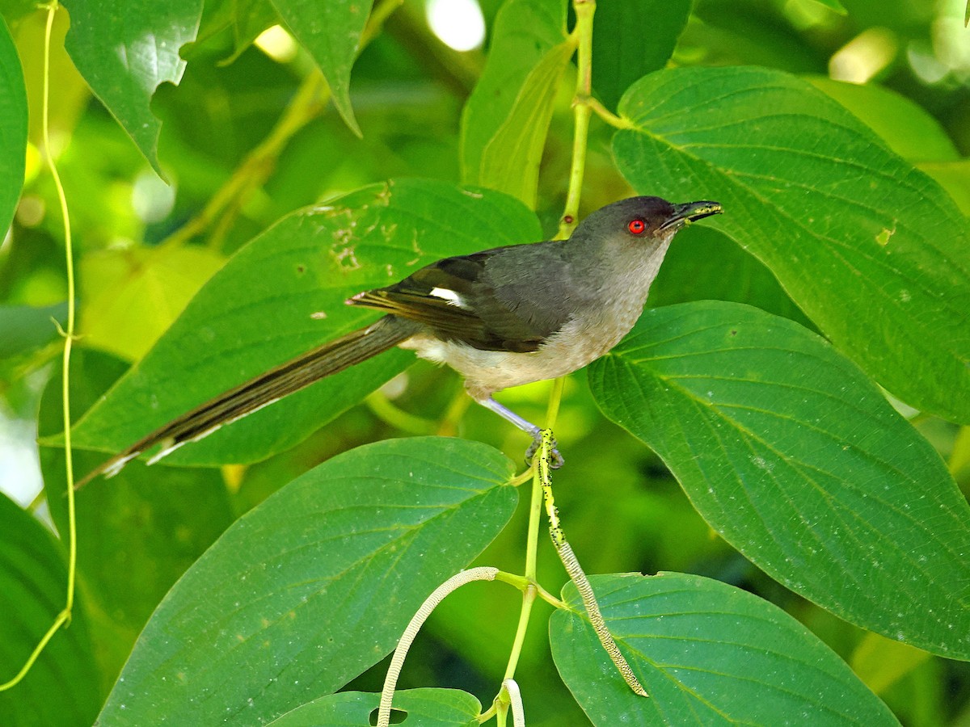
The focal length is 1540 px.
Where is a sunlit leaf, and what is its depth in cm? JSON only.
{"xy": [524, 132], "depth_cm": 66.0}
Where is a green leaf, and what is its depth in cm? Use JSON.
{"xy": [296, 315], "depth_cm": 61.7}
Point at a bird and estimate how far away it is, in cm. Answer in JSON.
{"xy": [479, 317], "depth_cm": 66.9}
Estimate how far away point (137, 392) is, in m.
0.602
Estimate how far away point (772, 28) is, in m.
0.870
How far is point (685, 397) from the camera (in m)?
0.568
